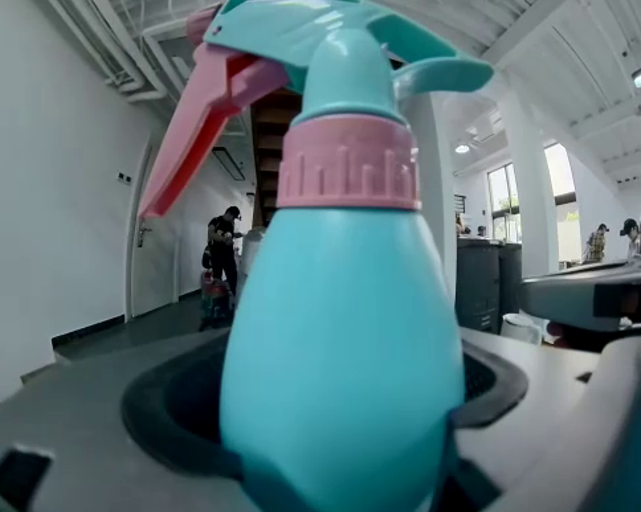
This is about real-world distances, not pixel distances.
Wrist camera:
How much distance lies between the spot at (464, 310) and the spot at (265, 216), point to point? Approx. 248.2 cm
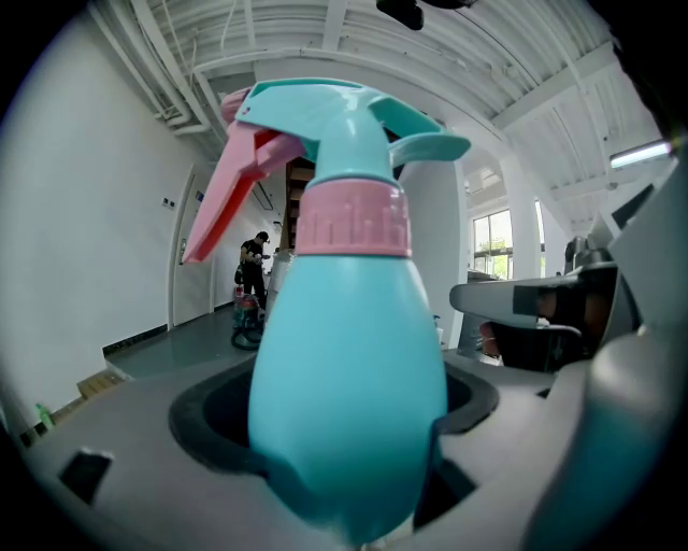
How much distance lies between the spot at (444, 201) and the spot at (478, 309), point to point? Approx. 138.0 cm
